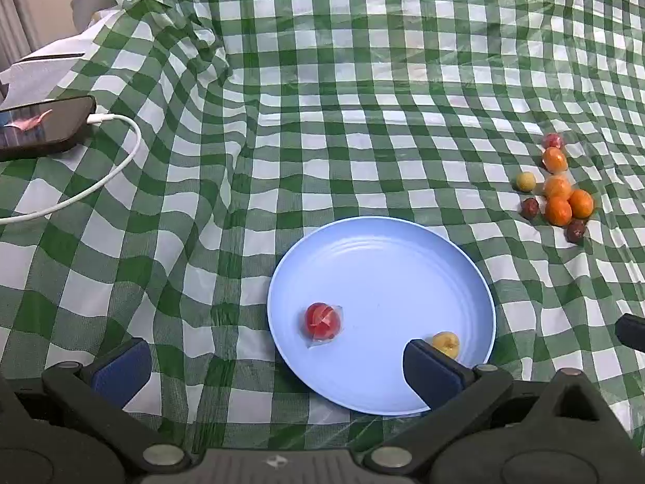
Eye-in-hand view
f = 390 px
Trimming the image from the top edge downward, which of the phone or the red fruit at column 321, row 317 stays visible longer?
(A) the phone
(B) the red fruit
B
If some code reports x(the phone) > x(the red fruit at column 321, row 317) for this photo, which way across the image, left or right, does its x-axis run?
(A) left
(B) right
A
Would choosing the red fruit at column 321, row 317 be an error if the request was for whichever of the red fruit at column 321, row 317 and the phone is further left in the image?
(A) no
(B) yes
B
